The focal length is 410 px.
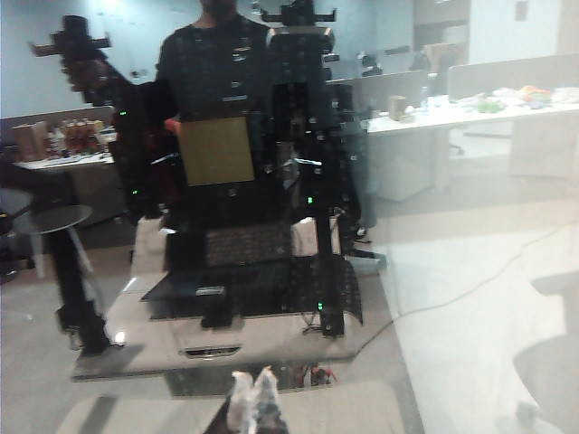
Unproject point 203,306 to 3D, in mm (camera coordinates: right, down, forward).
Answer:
(-257, 256, 1156)

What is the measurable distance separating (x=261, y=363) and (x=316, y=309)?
21.7cm

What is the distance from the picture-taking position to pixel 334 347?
1.000 meters

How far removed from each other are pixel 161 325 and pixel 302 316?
39.5cm

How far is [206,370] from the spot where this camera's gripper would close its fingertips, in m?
0.971

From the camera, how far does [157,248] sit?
1415mm

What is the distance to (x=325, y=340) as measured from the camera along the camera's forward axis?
102.5 cm

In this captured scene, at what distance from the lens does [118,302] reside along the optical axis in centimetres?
128.3

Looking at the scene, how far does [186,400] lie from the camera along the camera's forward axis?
0.931 metres

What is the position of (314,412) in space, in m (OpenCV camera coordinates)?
(0.041, 0.412, 0.865)

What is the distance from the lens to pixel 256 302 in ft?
3.792

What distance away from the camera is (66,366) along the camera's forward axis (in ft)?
3.556

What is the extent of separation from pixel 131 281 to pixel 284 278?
0.554 m

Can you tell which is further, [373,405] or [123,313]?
[123,313]

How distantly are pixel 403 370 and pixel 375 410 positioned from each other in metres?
0.131

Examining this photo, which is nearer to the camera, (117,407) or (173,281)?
(117,407)

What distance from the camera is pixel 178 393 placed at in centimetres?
95.0

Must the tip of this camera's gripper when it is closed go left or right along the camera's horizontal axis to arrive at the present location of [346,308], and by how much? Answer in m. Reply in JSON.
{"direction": "right", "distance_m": 0.149}

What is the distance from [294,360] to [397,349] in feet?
0.827

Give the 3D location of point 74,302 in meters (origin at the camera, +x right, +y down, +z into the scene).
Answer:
(-0.538, 0.212, 1.012)

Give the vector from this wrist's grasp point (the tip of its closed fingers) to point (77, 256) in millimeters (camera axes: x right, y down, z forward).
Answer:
(-522, 62, 916)

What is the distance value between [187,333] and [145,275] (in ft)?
1.308

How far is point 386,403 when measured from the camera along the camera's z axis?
2.843 ft
